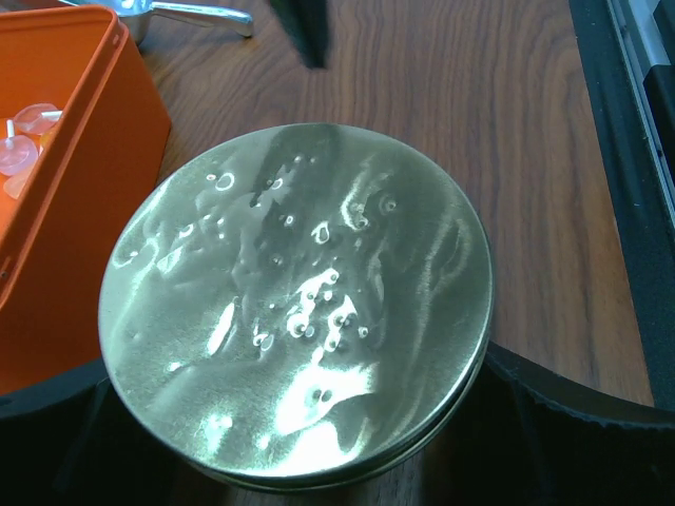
How far apart are the jaw tips and the round lid near (296, 308)?
Answer: roughly 7.0 cm
What direction, left or right, puts the gripper in line with the orange box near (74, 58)?
Answer: left
How far from the camera would you say the orange box is?
Answer: roughly 21.8 cm
